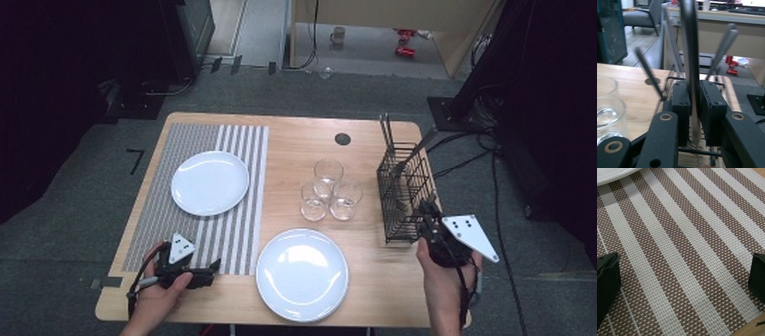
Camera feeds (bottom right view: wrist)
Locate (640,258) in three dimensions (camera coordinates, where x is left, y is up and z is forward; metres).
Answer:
(0.029, -0.004, 0.107)

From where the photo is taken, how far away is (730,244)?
0.382 feet

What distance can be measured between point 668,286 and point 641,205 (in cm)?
7.6

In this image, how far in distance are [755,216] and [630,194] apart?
4.38 inches

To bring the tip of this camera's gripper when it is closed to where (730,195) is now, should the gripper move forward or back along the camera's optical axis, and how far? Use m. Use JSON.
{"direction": "forward", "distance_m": 0.028}

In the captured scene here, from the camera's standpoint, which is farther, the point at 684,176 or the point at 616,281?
the point at 684,176

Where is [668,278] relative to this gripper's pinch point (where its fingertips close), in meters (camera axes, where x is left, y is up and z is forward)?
(0.011, -0.010, -0.013)

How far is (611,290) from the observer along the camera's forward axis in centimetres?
7.5

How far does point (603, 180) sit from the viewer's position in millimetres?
116

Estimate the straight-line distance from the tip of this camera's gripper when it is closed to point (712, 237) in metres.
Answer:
0.03

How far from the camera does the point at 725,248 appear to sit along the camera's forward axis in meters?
0.11

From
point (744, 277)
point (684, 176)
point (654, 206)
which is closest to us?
point (744, 277)

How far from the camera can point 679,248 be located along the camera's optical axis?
0.11 meters

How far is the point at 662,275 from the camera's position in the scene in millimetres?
102

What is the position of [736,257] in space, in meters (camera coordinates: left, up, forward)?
(-0.040, -0.004, 0.111)

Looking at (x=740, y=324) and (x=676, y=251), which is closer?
(x=740, y=324)

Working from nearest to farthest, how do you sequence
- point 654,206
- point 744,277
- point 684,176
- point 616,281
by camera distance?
point 616,281, point 744,277, point 654,206, point 684,176

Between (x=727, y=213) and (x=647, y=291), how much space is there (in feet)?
0.30

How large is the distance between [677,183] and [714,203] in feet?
0.14

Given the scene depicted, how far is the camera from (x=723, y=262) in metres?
0.11

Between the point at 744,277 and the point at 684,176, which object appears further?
the point at 684,176

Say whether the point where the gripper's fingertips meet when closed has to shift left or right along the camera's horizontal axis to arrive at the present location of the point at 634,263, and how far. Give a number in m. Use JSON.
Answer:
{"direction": "left", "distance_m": 0.035}

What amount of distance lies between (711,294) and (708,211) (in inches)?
2.79

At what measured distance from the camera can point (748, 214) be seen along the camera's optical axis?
5.18 inches

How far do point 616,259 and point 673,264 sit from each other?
39 mm

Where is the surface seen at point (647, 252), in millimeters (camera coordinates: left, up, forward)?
(25, 0, 109)

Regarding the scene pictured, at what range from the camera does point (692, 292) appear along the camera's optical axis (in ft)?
0.32
